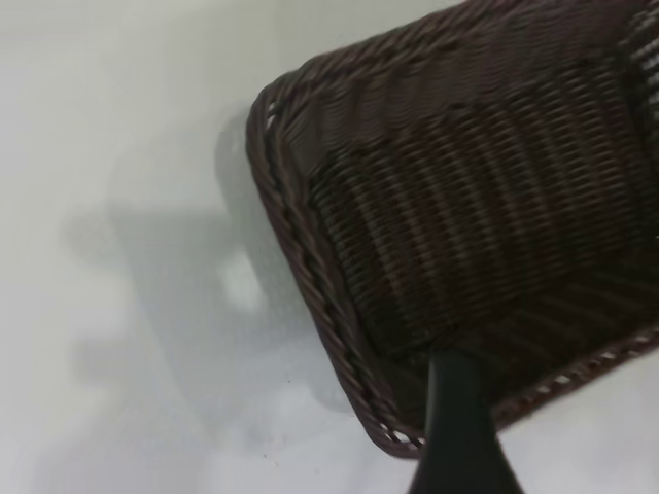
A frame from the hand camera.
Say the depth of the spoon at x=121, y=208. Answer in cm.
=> I can't find the spoon in this picture.
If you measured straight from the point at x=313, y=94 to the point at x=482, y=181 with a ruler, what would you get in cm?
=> It comes to 15.7 centimeters.
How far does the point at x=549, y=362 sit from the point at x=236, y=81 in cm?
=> I'd say 24.2 centimeters.
